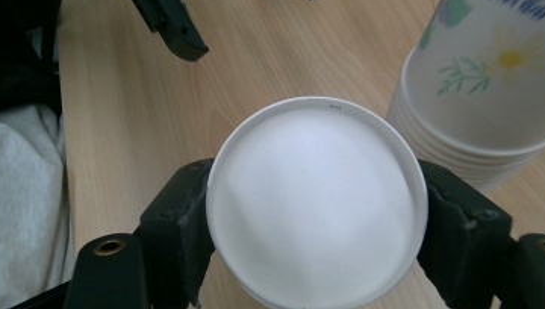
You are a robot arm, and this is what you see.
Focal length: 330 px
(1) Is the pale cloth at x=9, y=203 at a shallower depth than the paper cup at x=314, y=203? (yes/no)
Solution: No
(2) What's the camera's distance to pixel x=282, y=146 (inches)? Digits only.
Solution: 3.4
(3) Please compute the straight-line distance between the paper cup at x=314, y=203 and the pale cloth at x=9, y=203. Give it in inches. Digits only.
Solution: 9.6
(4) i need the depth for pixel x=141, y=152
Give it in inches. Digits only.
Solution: 10.6
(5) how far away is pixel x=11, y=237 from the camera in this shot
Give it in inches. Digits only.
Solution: 8.5
